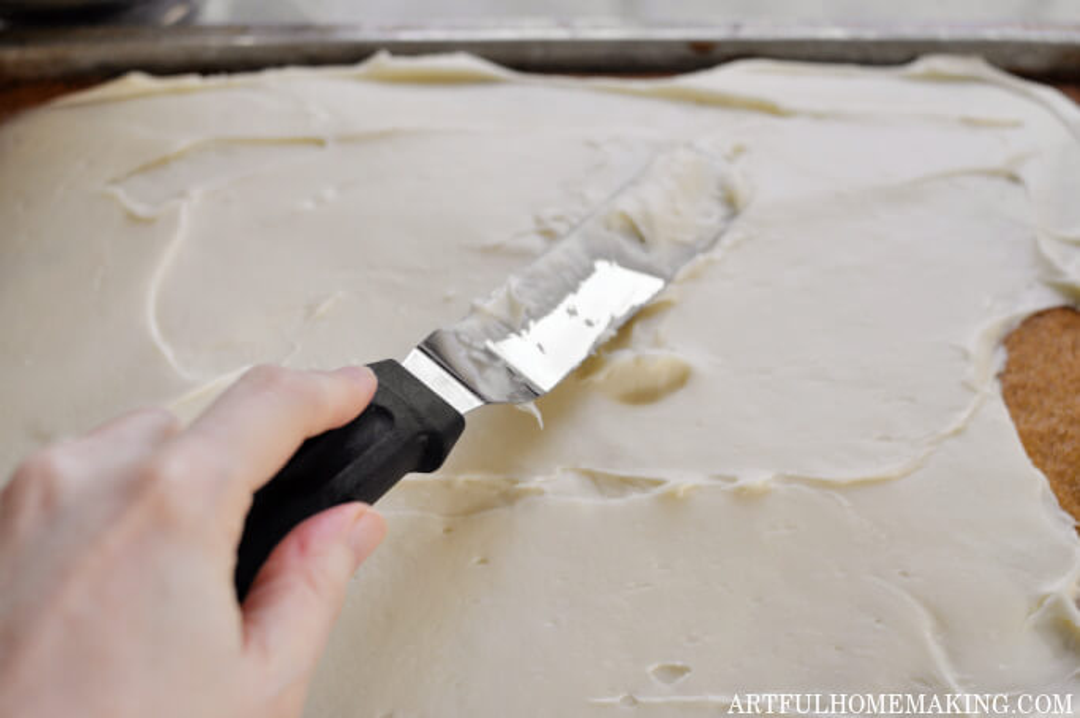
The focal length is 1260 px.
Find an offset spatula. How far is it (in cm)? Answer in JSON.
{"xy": [506, 345], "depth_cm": 38.5}
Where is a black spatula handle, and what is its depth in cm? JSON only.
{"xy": [350, 462], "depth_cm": 29.6}
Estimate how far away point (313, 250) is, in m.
0.456
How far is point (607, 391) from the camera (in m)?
0.400
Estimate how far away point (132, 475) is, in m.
0.246
